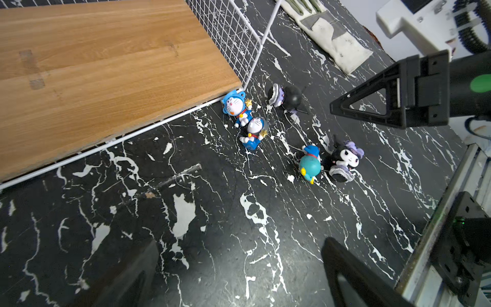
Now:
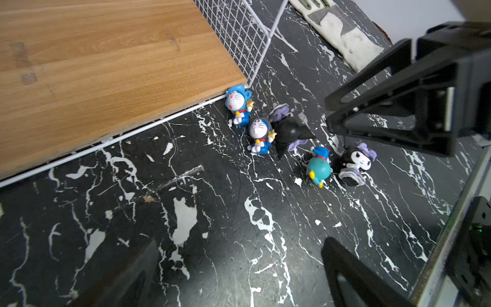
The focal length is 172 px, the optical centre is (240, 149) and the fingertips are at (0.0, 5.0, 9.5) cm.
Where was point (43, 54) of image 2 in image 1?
[50, 61]
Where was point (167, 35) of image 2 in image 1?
[166, 41]
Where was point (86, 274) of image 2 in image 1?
[93, 264]
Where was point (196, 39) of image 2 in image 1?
[193, 45]
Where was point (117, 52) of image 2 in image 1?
[119, 58]
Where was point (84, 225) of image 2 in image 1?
[90, 219]
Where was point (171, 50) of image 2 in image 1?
[170, 56]
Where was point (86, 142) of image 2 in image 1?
[91, 143]
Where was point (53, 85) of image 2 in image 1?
[59, 90]
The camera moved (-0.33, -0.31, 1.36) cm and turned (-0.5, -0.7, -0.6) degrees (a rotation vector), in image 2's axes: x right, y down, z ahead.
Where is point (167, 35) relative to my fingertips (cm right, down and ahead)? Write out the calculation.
Match in image 1: (166, 41)
Lens distortion: small
Corrected for the turn = (166, 41) rotated by (0.5, 0.7, 0.6) degrees = (169, 39)
Disparity in y = 39 - 35 = 4 px, too small to triangulate
Depth by eye ≈ 23.3 cm
Right of the camera ≈ -9.8 cm
Down from the camera ≈ -14.6 cm
Offset = (right, down, depth) - fingertips = (-9.8, -14.6, 23.3) - (0.0, 5.0, 9.5) = (-9.8, -19.6, 13.8) cm
If I closed now, would that point be between the fingertips? no
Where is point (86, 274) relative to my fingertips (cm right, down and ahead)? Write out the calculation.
Match in image 1: (93, 264)
Lens distortion: small
Corrected for the turn = (93, 264) rotated by (0.5, 0.7, 0.6) degrees = (96, 259)
Disparity in y = 259 - 274 = -15 px
Pixels from centre = 259 - 149 = 110 px
Depth = (focal length * move down - pixels from centre * move ahead) / disparity = (172 * (-0.31) - 110 * 1.36) / (-15) = (-53.32 - 149.6) / (-15) = -202.92 / (-15) = 13.5 cm
Right of the camera ≈ -12.1 cm
Down from the camera ≈ 9.2 cm
Offset = (right, down, depth) - fingertips = (-12.1, 9.2, 13.5) - (0.0, 5.0, 9.5) = (-12.1, 4.2, 4.0) cm
If I closed now, would that point be between the fingertips? no
